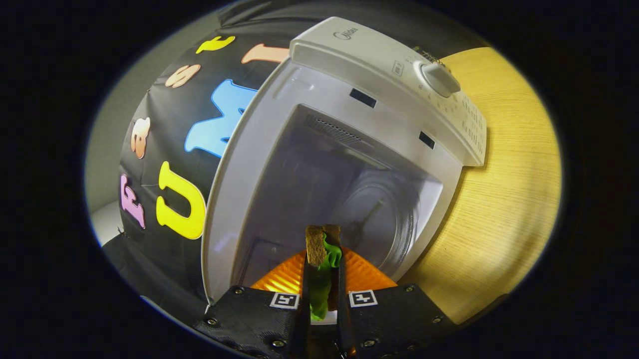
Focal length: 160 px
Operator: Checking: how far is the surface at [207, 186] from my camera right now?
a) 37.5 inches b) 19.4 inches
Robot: b)
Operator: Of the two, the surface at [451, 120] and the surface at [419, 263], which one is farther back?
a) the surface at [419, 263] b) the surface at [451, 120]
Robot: a)
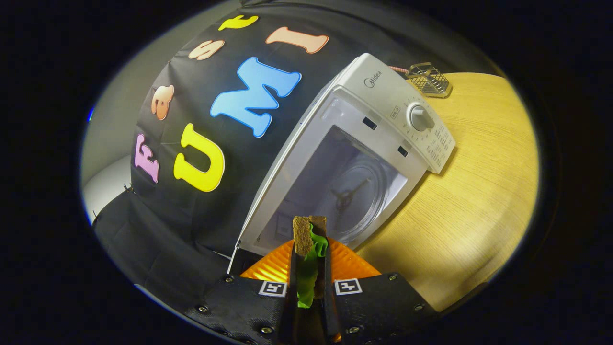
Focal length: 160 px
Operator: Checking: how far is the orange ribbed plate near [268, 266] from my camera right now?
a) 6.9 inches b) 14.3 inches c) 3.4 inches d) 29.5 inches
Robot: c)
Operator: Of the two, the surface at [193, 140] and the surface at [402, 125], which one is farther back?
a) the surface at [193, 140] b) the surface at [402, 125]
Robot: a)
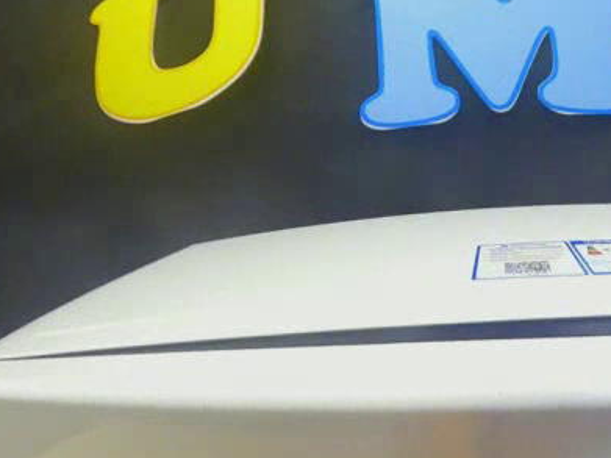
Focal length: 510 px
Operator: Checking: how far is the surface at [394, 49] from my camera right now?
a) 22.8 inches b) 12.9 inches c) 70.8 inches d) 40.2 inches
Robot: a)
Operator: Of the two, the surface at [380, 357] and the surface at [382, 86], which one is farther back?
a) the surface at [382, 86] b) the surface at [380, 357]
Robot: a)
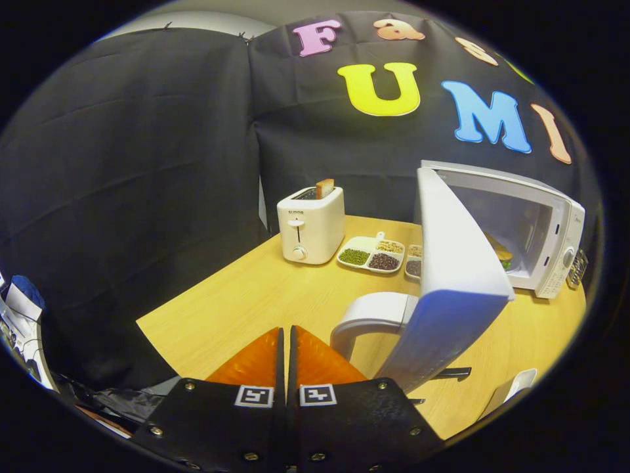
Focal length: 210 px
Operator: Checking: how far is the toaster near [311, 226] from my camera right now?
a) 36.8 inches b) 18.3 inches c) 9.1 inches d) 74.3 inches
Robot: b)
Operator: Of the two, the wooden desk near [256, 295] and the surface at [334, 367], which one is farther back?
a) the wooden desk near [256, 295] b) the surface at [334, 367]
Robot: a)
